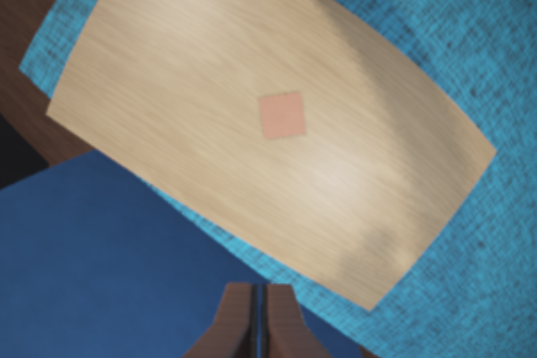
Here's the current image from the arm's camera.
How much do the fingers need to go left or right to get in line with pixel x=199, y=197, in meters? Leave out the unit. Count right as positive.
Answer:
-0.083
side-to-side offset of the tile from fingertips
Report lengths in meters. Leave out the unit. Use signs: + is right.
Answer:
0.025
What offset, measured in the gripper's frame, separates the fingertips from pixel x=273, y=9, in meters? Leave out the unit. Use signs: + is right and up and forward.
Answer:
(0.015, 0.169, 0.304)
In its own camera frame, must the tool tip rise or drop to point straight at the tile?
Answer:
up
How far in front of the tool tip does the tile sit along the approach axis, ignoring sideways offset, in meters? Leave out the unit.
Answer:
0.298
